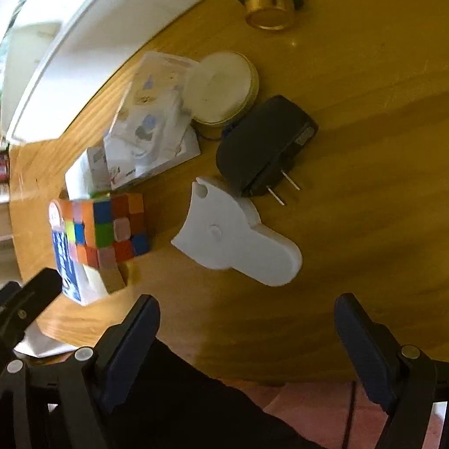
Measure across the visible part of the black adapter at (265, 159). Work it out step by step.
Actual span ≈ 6.0 cm
Edges: (234, 190), (309, 116)
Apparent span = sqrt((309 - 234)^2 + (190 - 116)^2) = 105 px
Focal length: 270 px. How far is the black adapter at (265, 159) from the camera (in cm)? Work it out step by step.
Distance = focal length * actual span / apparent span = 270 * 6.0 / 105 = 15.4 cm
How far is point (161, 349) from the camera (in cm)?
25.1
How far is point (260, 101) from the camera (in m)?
0.164
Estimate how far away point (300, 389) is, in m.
0.188
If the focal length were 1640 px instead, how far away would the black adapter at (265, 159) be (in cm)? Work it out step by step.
Distance = focal length * actual span / apparent span = 1640 * 6.0 / 105 = 93.7 cm
